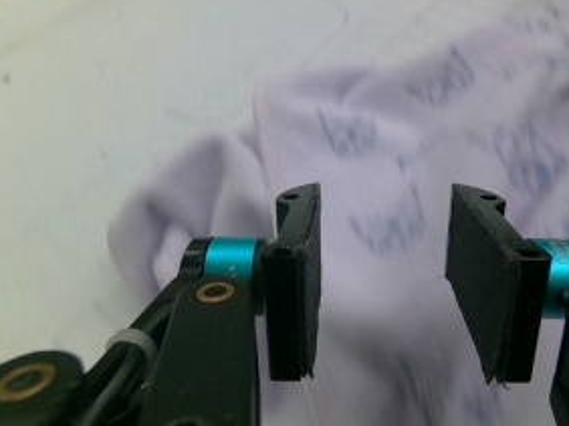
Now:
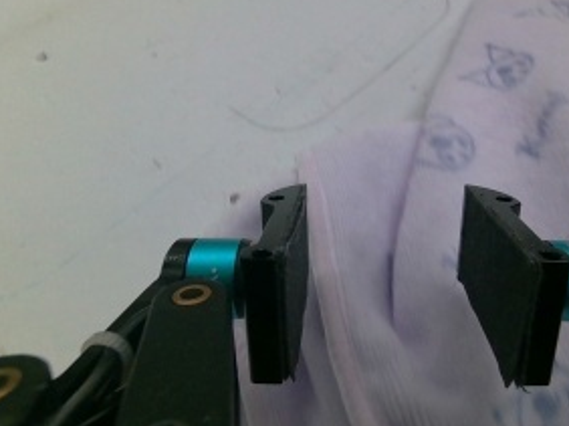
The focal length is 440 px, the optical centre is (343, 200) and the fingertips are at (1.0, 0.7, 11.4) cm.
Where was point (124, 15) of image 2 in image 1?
[76, 42]
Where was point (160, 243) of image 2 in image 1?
[107, 212]
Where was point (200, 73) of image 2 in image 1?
[141, 84]
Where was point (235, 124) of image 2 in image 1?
[169, 121]
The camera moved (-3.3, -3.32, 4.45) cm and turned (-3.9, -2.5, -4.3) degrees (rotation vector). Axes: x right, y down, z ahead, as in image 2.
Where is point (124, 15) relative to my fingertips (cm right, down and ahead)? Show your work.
In image 1: (76, 42)
Lens distortion: small
Corrected for the turn = (76, 42) rotated by (3.9, 2.5, 4.3) degrees = (108, -7)
Parallax in y = -7 − 15 = -22 px
Pixels from centre = -7 − 200 = -207 px
Depth = (focal length × move down − pixels from centre × move ahead) / parallax = (440 × (-3.32) − (-207) × 4.45) / (-22) = (-1460.8 − (-921.15)) / (-22) = -539.65 / (-22) = 24.5 cm
Right of the camera ≈ -12.4 cm
Down from the camera ≈ -10.4 cm
From the fingertips = (right, down, depth) − fingertips = (-12.4, -10.4, 24.5) − (1.0, 0.7, 11.4) = (-13.4, -11.1, 13.1) cm
Would closing now pinch that exact spot? no
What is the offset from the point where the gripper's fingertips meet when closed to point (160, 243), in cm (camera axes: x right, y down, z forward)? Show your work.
In image 1: (107, 212)
Lens distortion: small
Corrected for the turn = (107, 212) rotated by (3.9, 2.5, 4.3) degrees = (132, 165)
Parallax in y = 165 − 243 = -78 px
Pixels from centre = 165 − 200 = -35 px
Depth = (focal length × move down − pixels from centre × move ahead) / parallax = (440 × (-3.32) − (-35) × 4.45) / (-78) = (-1460.8 − (-155.75)) / (-78) = -1305.05 / (-78) = 16.7 cm
Right of the camera = (x − centre x) × depth / focal length = (160 − 343) × 16.7 / 440 = -6.9 cm
Down from the camera = (y − centre y) × depth / focal length = (243 − 200) × 16.7 / 440 = 1.6 cm
From the fingertips = (right, down, depth) − fingertips = (-6.9, 1.6, 16.7) − (1.0, 0.7, 11.4) = (-7.9, 0.9, 5.3) cm
Would closing now pinch that exact spot? no
